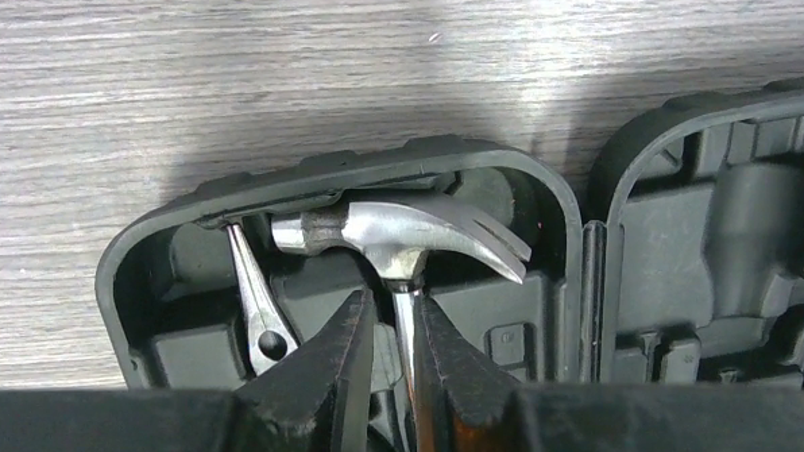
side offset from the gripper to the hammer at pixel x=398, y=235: 0.3 cm to the right
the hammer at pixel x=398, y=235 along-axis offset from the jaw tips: 1.4 cm
